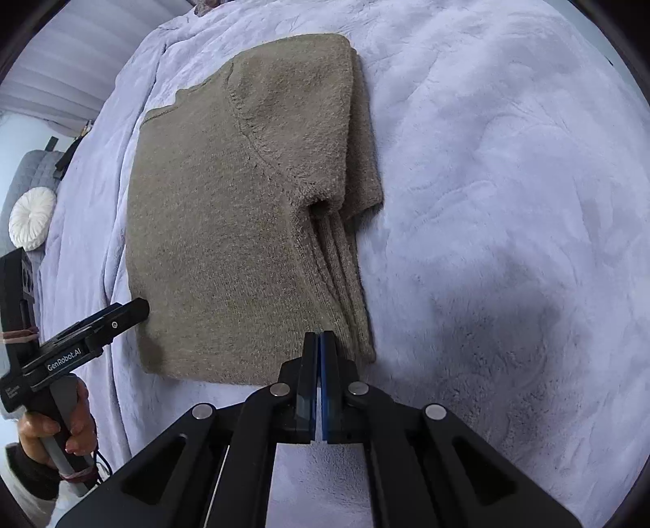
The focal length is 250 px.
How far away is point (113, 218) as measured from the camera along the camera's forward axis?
0.266 metres

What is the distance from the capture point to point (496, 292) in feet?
0.298

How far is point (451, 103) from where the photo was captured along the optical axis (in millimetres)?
102

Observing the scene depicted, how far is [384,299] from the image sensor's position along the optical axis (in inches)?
4.53

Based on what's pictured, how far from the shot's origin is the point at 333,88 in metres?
0.118

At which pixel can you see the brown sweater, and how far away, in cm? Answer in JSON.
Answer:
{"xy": [228, 228], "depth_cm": 13.8}

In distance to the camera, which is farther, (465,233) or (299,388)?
(465,233)

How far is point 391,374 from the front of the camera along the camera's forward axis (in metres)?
0.110

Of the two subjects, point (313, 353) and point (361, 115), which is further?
point (361, 115)

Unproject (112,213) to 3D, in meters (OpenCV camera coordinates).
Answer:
(-0.305, -0.100, 0.272)

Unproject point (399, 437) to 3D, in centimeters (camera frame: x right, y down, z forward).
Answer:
(2.2, 4.2, 5.6)

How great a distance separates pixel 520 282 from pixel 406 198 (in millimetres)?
68

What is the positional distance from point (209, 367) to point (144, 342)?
0.087m

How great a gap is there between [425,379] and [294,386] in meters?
0.063

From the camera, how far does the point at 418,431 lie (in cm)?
6.3

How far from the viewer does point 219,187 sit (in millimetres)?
142

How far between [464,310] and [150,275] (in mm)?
214

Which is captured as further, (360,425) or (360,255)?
(360,255)
